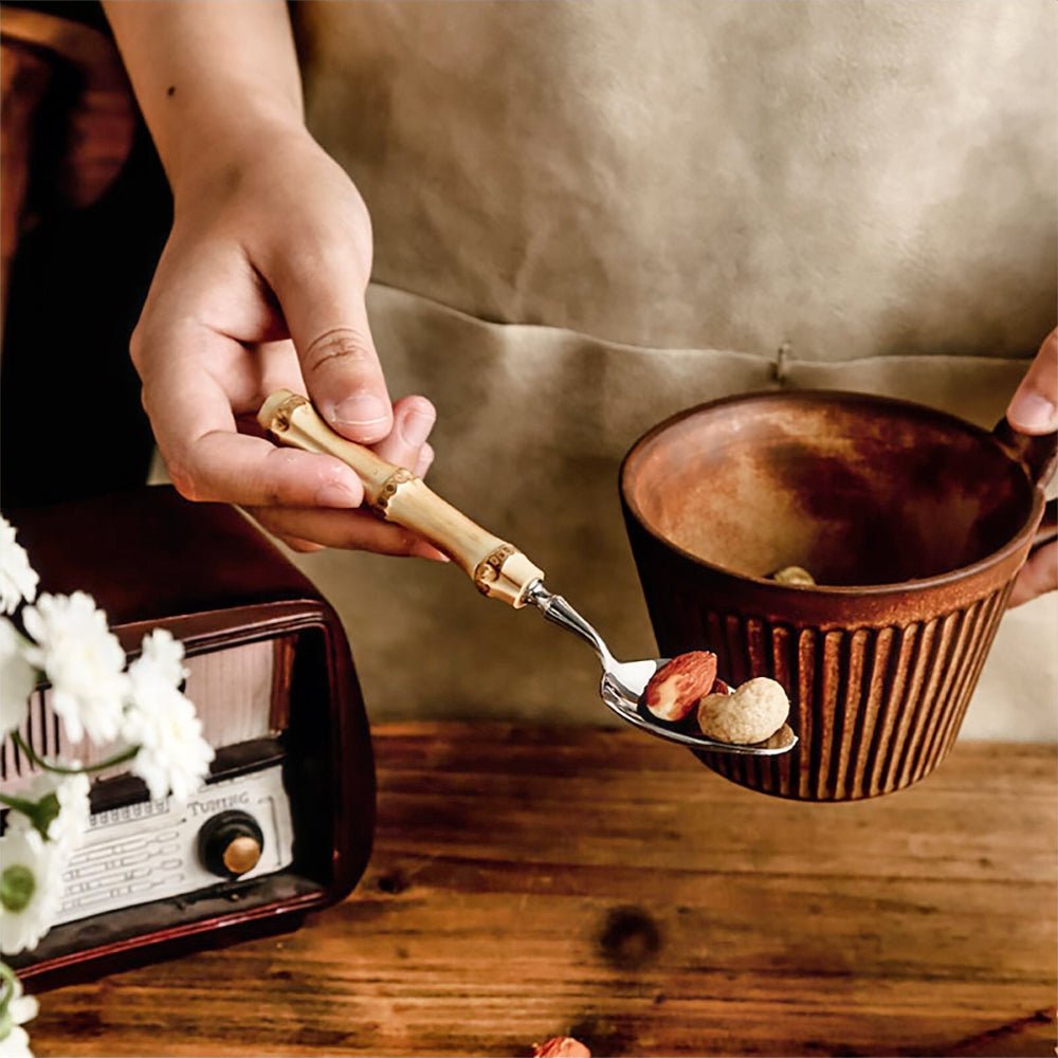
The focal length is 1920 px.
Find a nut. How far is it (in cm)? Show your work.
Position in the image: (745, 712)
Edges: (698, 726), (788, 700)
Span in pixels = sqrt((788 - 698)^2 + (726 - 700)^2) = 94 px
True span ≈ 2.2 cm
Distance from the camera = focal length * true span / span in pixels = 1920 * 2.2 / 94 = 44.9 cm
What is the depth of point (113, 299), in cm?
67.7
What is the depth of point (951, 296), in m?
0.576
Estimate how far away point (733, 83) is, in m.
0.553
